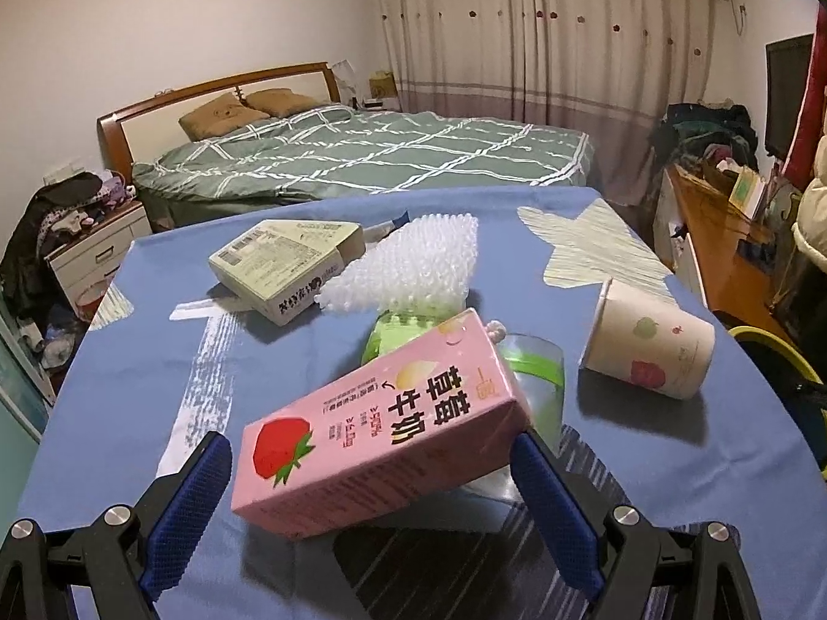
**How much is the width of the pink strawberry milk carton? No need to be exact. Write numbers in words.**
Six centimetres.

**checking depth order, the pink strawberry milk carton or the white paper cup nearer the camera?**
The pink strawberry milk carton.

